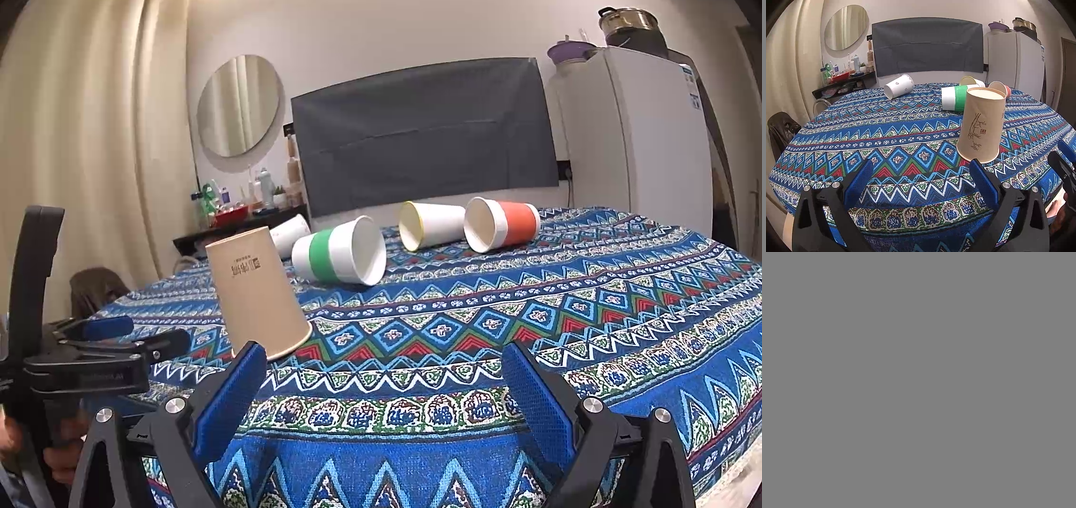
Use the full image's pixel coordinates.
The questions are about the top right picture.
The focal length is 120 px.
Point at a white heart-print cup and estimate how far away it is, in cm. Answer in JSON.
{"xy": [900, 88], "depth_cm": 38.0}
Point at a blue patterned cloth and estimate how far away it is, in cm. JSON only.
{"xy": [882, 135], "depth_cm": 21.3}
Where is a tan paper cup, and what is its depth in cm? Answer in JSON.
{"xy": [981, 125], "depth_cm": 12.2}
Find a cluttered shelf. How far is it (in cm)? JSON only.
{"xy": [843, 77], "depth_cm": 87.8}
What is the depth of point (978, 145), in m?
0.132
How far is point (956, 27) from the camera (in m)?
0.867
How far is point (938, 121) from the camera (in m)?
0.246
